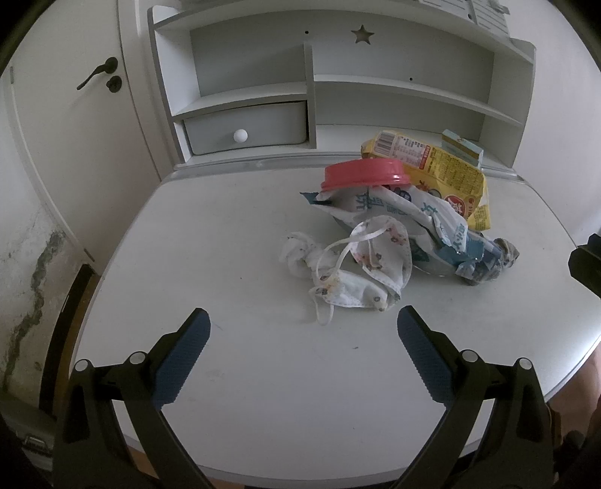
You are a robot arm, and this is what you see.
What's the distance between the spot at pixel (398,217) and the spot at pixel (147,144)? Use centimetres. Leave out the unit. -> 72
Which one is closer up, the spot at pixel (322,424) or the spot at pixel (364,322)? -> spot at pixel (322,424)
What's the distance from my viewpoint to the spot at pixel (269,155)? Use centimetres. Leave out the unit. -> 39
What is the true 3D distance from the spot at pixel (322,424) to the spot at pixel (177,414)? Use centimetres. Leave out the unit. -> 11
